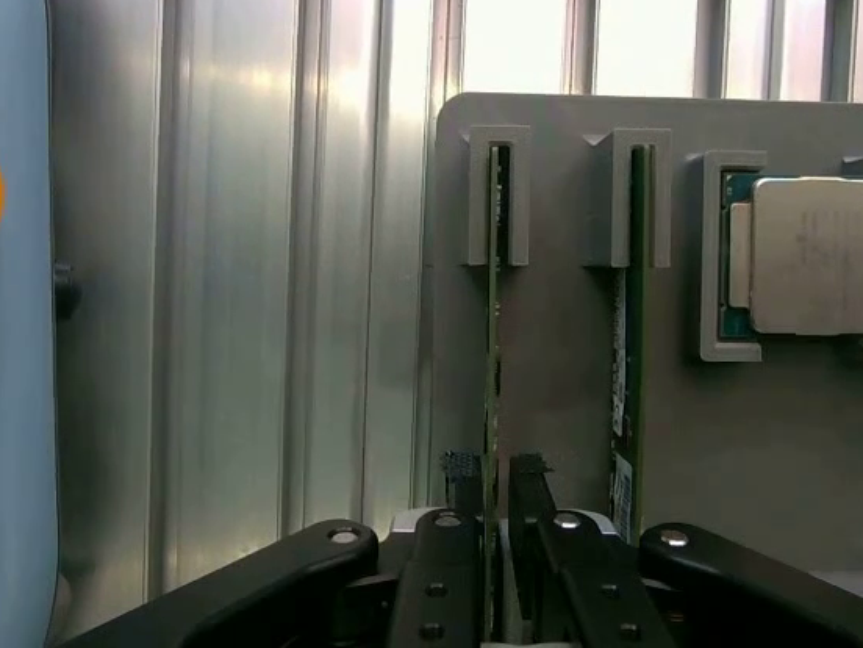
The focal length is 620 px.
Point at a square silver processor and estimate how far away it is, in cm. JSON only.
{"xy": [820, 229], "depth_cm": 16.6}
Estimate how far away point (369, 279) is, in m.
0.186
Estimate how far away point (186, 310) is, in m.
0.184
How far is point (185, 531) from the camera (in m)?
0.185
